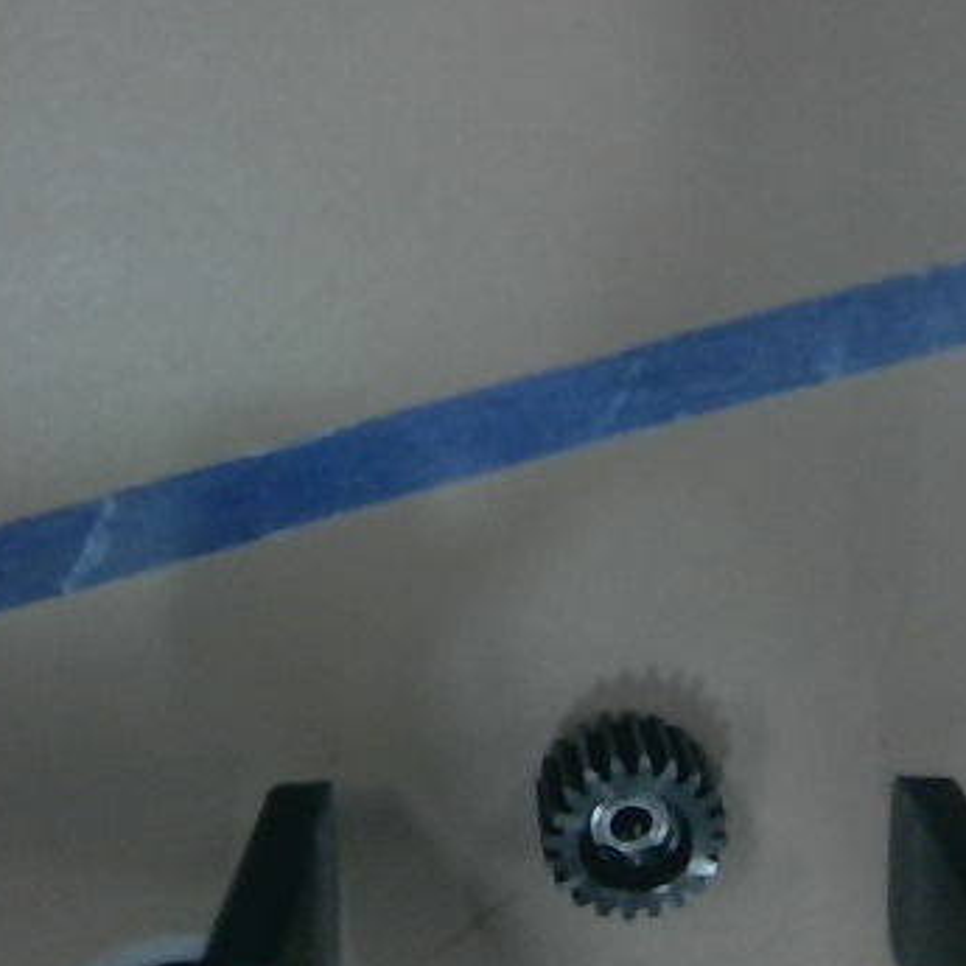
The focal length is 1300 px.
<question>Move the end effector until it points at the small black bearing gear — how far in each direction, sideways and vertical? Roughly is fine.</question>
<answer>right by 2 millimeters, up by 7 millimeters</answer>
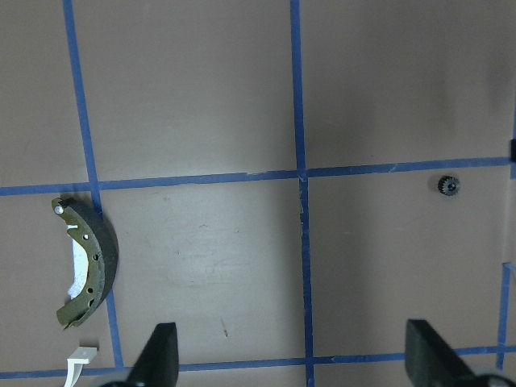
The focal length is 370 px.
<question>Move the end effector until it points at the small black bearing gear — how far in each direction, sideways and vertical? Roughly is fine.</question>
<answer>right by 200 millimeters, up by 37 millimeters</answer>
